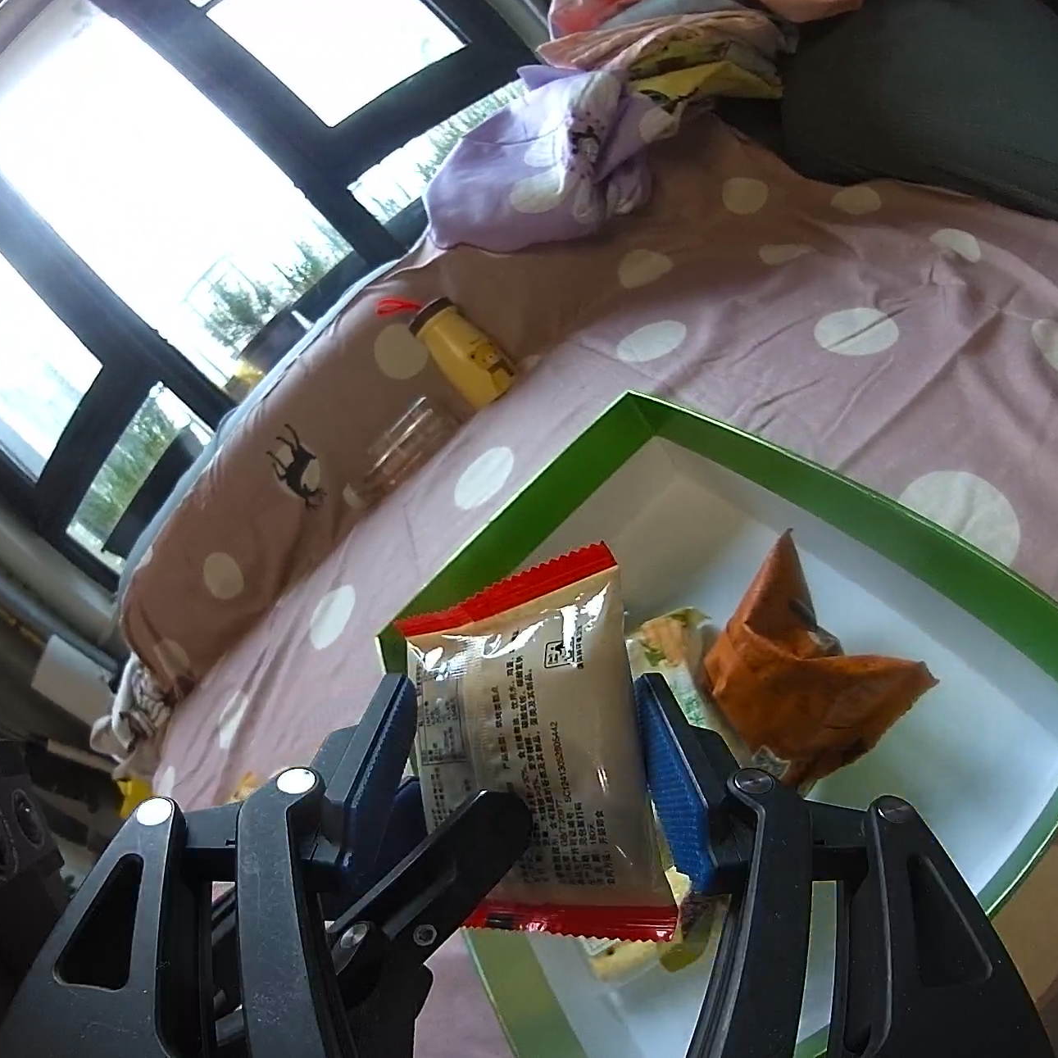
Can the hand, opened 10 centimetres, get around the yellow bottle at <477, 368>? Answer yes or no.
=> yes
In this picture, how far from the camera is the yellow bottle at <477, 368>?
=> 52.6 centimetres
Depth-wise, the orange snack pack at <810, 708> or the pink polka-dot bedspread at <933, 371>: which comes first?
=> the orange snack pack
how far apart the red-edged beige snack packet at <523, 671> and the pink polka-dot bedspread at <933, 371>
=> 31.3 centimetres
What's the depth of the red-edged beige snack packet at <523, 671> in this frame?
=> 11.5 centimetres
